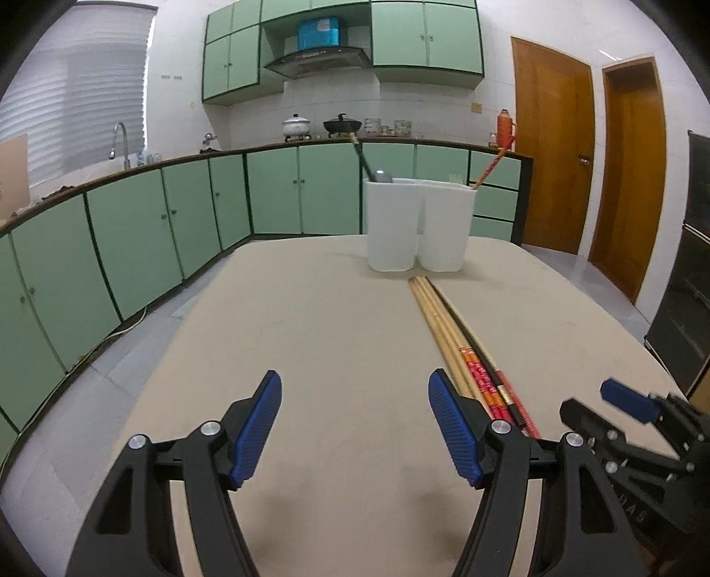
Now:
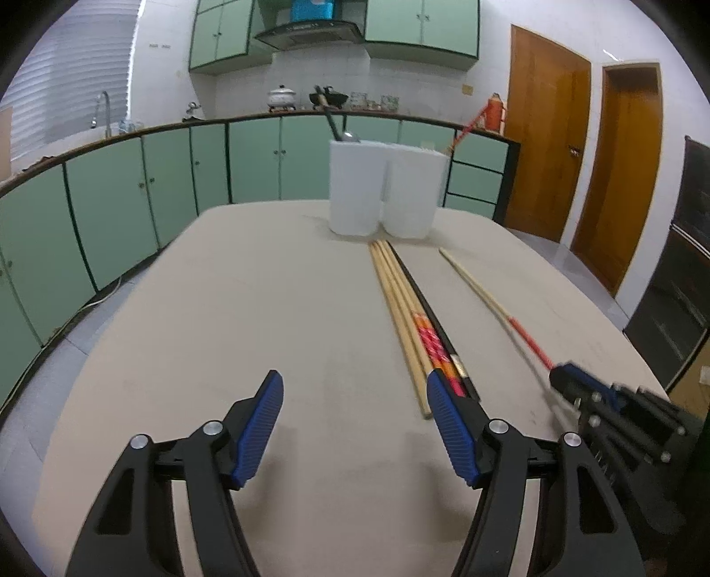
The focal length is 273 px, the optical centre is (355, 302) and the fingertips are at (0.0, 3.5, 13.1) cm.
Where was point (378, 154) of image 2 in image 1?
[413, 192]
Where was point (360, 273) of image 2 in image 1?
[406, 311]
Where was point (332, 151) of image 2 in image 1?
[367, 190]
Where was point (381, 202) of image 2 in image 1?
[416, 236]
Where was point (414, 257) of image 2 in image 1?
[453, 291]
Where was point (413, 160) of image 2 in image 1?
[446, 196]
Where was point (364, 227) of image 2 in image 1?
[402, 264]
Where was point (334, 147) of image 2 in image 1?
[369, 186]
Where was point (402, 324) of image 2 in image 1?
[452, 361]
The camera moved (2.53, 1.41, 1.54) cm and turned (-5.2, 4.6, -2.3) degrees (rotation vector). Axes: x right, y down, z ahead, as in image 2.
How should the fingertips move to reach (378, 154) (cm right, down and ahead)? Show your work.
In image 1: (413, 192)
Lens distortion: too large to triangulate
Depth by eye ≈ 28.4 cm
Right of the camera ≈ 2.8 cm
Down from the camera ≈ -17.2 cm
From the fingertips = (right, down, depth) - fingertips = (2.8, -17.2, 28.4) - (0.0, 3.5, 13.1) = (2.8, -20.7, 15.3) cm
Would the fingertips close on that exact spot? no
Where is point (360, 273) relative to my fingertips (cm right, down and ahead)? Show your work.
In image 1: (406, 311)
Lens distortion: small
Without the rotation = (406, 311) rotated by (5.2, -4.6, 2.3) degrees = (384, 288)
Shift in x = 384 - 360 = 24 px
Pixels from centre = 384 - 355 = 29 px
Depth = (focal length × move right - pixels from centre × move ahead) / shift = (273 × 2.53 - 29 × 1.54) / 24 = (690.69 - 44.66) / 24 = 646.03 / 24 = 26.9 cm
Right of the camera = (x - centre x) × depth / focal length = (360 - 355) × 26.9 / 273 = 0.5 cm
Down from the camera = (y - centre y) × depth / focal length = (273 - 302) × 26.9 / 273 = -2.9 cm
From the fingertips = (right, down, depth) - fingertips = (0.5, -2.9, 26.9) - (0.0, 3.5, 13.1) = (0.5, -6.4, 13.8) cm
Would the fingertips close on that exact spot? no
